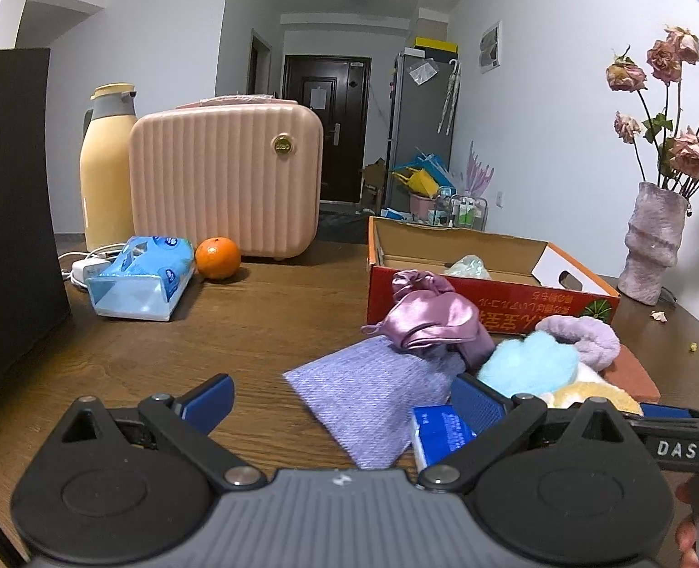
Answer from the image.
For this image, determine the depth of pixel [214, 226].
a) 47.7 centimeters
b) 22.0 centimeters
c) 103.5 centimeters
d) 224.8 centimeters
a)
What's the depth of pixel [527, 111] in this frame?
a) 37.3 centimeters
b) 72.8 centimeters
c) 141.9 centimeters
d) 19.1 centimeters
c)
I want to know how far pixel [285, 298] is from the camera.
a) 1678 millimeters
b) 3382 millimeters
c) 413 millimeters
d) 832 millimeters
c)
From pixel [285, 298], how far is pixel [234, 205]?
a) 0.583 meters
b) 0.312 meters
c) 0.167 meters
c)
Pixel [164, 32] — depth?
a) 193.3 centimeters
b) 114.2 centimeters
a)
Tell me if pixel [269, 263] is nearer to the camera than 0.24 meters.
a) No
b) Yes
a)
